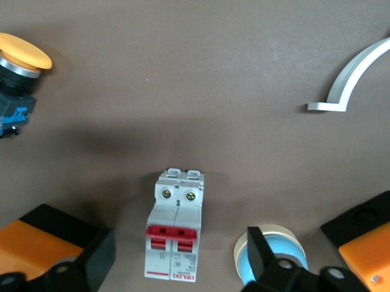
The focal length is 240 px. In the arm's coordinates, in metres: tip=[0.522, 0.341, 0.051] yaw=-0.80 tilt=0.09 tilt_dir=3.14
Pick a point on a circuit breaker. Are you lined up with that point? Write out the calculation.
Circuit breaker: pixel (175, 228)
Spot straight below the gripper: (180, 232)
Offset right in the picture ≈ -0.002 m
Offset up in the picture ≈ 0.011 m
Picture right, in the arm's axes = (cos(yaw), sin(yaw)) = (cos(-0.80), sin(-0.80)) = (0.697, -0.717)
Picture up, in the arm's axes = (-sin(yaw), cos(yaw)) = (0.717, 0.697)
Move = offset right × picture right + offset up × picture up = -0.002 × (0.697, -0.717) + 0.011 × (0.717, 0.697) = (0.006, 0.009) m
Target = tip + move = (0.522, 0.341) + (0.006, 0.009) = (0.528, 0.350) m
Distance to move = √(0.006² + 0.009²) = 0.011 m
Lined up (within 0.02 m)? 0.011 < 0.02, so yes
